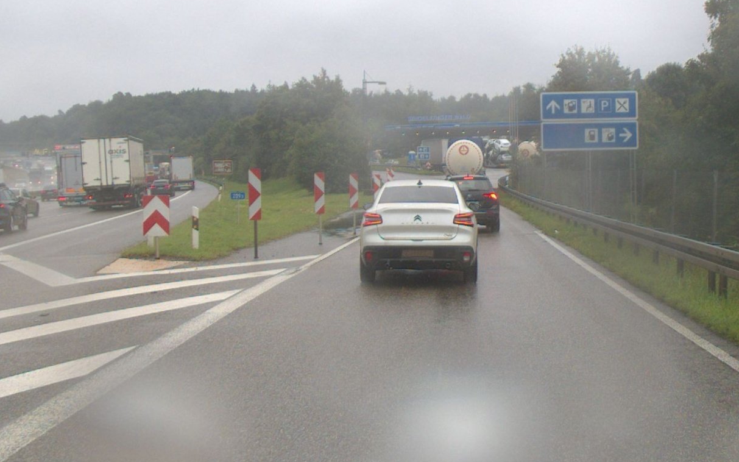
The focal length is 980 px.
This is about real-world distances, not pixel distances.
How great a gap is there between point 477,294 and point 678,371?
5.90 m

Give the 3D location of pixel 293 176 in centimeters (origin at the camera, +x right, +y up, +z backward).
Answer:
(-155, 107, -2036)

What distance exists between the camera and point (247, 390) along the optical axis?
24.1ft

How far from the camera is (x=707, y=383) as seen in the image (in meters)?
7.37

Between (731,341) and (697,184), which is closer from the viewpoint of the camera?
(731,341)

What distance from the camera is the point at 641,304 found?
12.3 meters

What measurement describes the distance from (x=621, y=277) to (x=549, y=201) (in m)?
21.4

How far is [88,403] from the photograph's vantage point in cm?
689

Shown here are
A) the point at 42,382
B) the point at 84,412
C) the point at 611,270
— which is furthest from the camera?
the point at 611,270

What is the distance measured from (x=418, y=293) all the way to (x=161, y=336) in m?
5.10

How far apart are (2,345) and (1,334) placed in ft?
2.92

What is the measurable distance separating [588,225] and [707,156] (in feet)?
24.0

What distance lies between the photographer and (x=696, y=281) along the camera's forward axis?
13839 millimetres

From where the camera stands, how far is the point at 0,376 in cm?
761

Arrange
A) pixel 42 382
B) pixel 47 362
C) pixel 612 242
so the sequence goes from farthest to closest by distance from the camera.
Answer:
pixel 612 242 → pixel 47 362 → pixel 42 382

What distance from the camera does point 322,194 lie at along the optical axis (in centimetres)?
2515

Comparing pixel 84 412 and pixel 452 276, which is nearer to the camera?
pixel 84 412

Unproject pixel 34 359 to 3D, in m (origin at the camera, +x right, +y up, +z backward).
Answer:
(-2.79, -1.01, -8.55)

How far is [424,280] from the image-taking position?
13731 millimetres

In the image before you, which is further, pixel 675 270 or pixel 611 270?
pixel 611 270

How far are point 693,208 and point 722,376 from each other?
1240 centimetres

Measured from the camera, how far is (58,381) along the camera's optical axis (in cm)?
762

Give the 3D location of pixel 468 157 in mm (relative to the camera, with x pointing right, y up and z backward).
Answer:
(5490, 3867, -53959)
